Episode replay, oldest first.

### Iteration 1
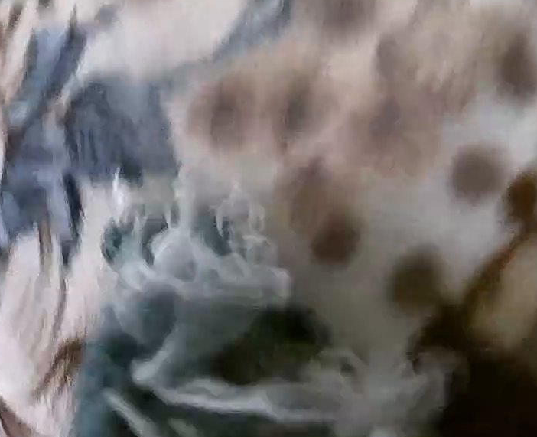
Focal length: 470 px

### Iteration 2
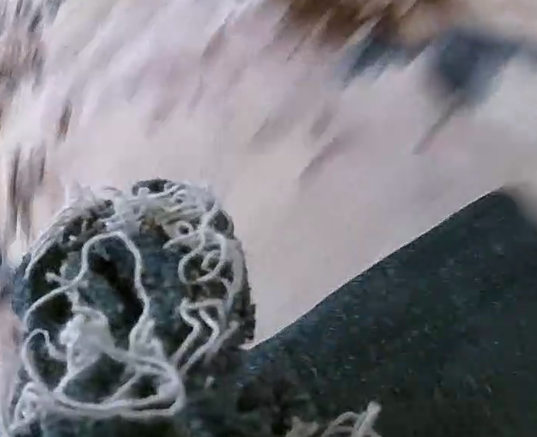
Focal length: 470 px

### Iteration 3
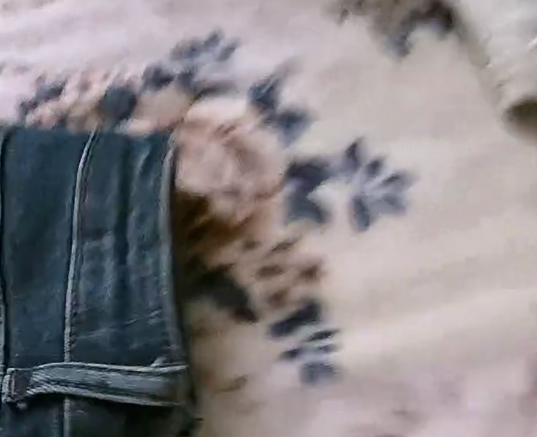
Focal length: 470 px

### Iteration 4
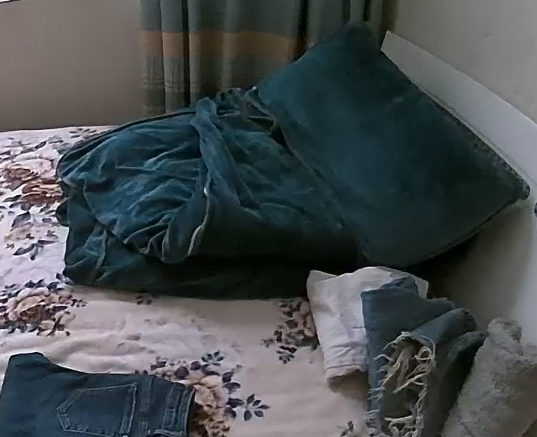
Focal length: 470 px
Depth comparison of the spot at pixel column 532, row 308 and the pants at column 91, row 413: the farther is the spot at pixel column 532, row 308.
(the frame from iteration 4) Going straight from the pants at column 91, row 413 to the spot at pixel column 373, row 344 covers 47.1 centimetres.
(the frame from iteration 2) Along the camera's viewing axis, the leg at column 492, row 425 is 13.9 centimetres out.
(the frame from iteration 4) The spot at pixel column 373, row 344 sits 75.3 centimetres from the camera.
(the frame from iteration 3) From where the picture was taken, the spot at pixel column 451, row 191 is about 12.2 centimetres away.
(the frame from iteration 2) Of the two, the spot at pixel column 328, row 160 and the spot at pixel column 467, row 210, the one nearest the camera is the spot at pixel column 467, row 210.
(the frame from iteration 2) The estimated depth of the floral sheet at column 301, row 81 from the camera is 24.3 centimetres.
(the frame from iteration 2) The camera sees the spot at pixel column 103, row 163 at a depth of 29.5 centimetres.
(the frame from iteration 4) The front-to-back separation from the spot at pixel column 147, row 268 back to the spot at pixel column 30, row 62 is 61.4 centimetres.
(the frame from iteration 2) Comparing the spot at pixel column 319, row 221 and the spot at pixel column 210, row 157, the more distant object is the spot at pixel column 210, row 157.
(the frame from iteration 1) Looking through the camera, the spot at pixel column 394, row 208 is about 8.2 centimetres away.
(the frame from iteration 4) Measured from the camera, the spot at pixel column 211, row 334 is 82.9 centimetres away.
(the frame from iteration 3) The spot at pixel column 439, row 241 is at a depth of 11.3 centimetres.
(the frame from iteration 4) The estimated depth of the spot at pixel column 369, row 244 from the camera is 93.3 centimetres.
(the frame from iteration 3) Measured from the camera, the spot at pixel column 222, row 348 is 9.0 centimetres away.
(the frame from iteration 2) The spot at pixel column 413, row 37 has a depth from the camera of 22.1 centimetres.
